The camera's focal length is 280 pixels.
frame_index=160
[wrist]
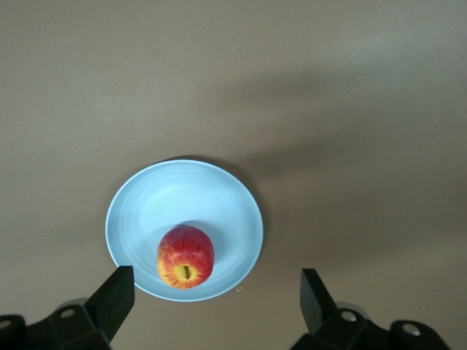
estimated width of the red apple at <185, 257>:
7cm
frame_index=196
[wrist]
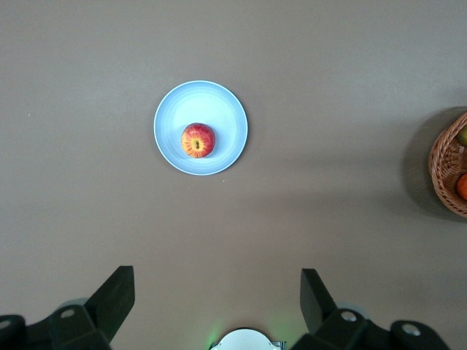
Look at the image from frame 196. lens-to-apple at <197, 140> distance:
56cm
